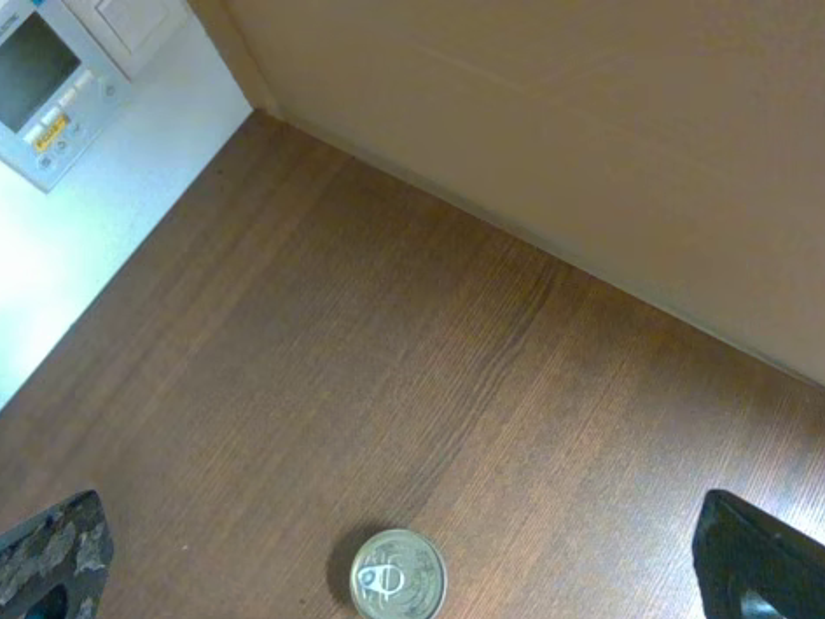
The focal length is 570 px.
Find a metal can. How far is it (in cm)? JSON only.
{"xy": [397, 579], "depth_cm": 44.4}
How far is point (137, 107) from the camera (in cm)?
54.5
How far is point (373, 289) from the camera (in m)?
0.57
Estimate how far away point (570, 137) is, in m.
0.41
